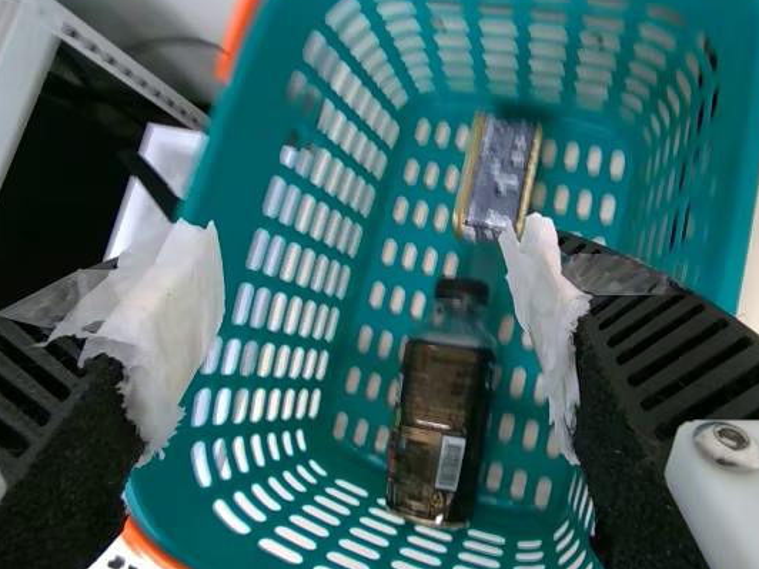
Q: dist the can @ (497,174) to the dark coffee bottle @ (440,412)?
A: 17.7 cm
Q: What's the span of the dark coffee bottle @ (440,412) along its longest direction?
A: 16.5 cm
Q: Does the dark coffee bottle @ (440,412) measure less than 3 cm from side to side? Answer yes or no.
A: no
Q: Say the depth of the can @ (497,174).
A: 41.8 cm
